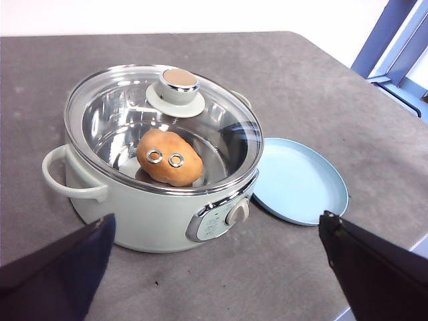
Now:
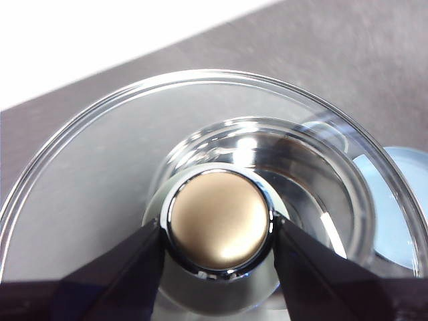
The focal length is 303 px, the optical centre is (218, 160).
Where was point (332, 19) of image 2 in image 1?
[255, 55]
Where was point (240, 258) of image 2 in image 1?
moved
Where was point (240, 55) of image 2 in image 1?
[176, 57]
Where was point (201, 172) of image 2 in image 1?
moved
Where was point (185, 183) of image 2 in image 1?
moved
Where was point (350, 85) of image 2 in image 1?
[261, 99]
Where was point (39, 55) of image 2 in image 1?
out of view
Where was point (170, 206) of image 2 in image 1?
moved
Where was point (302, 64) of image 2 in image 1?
[227, 77]
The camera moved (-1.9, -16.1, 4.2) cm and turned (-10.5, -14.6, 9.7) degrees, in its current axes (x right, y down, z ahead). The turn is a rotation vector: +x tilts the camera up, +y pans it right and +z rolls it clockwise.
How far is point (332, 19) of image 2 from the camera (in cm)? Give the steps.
Match in image 1: (255, 55)
Lens distortion: small
With the camera's turn undone = (255, 55) rotated by (10.5, 14.6, -9.7) degrees = (318, -34)
Disparity in y = -34 - 19 = -53 px
Pixels from centre = -34 - 160 = -194 px
Depth = (focal length · move down - pixels from centre · move ahead) / disparity = (303 · (-16.1) - (-194) · 4.2) / (-53) = (-4878.3 - (-814.8)) / (-53) = -4063.5 / (-53) = 76.7 cm
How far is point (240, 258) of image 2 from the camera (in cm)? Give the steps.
Match in image 1: it moved, so can't triangulate
Depth ≈ 10.3 cm
